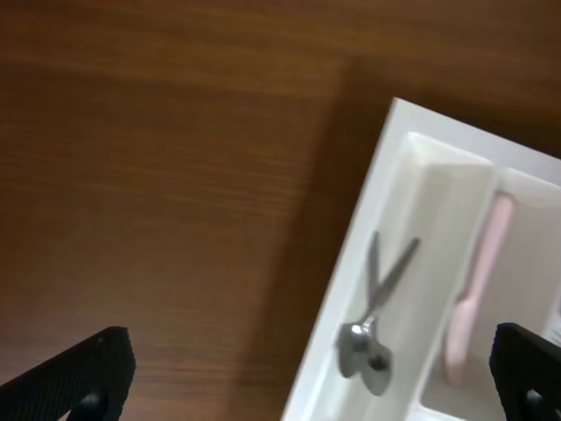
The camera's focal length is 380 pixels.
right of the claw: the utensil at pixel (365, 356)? Yes
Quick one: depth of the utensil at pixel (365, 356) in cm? 33.7 centimeters
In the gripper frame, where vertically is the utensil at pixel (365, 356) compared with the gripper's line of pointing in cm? Down by 19.2 centimeters
